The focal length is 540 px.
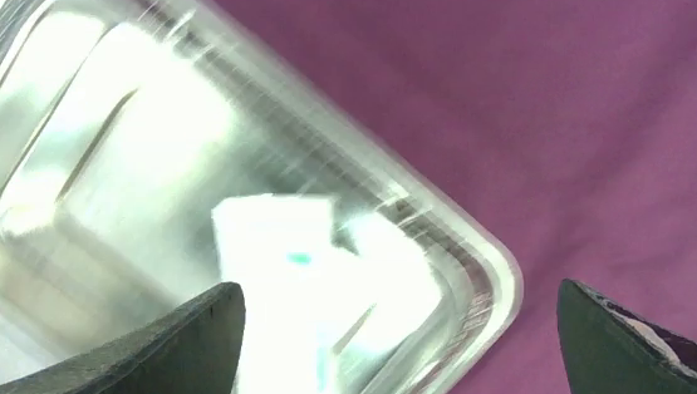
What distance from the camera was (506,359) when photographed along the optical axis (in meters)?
0.29

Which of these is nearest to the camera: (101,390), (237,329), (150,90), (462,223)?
(101,390)

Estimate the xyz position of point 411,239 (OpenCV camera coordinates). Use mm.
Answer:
(28, 19, 238)

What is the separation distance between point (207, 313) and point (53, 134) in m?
0.23

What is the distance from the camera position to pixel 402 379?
269 millimetres

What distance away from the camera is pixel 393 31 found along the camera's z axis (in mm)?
277

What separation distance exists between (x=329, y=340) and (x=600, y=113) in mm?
186

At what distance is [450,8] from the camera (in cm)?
27.1

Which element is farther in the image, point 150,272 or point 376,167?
point 150,272

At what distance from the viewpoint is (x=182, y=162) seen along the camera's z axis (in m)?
0.30

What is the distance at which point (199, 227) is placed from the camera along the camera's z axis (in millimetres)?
302

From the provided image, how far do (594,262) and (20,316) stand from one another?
29.1 centimetres

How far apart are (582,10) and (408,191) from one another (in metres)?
0.13

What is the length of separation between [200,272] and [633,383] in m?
0.25

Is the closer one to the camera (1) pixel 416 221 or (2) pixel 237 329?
(2) pixel 237 329

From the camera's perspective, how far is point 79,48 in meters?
0.29

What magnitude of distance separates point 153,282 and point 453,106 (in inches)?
7.49

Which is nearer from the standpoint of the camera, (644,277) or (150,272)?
(644,277)

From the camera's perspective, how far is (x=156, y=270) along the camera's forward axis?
12.20 inches

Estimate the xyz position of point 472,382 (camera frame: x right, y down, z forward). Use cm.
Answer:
(7.0, 10.4, 29.4)

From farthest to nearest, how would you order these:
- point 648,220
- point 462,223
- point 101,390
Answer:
point 648,220, point 462,223, point 101,390

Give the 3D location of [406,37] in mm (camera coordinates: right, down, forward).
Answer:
(30, -81, 276)

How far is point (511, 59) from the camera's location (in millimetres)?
269
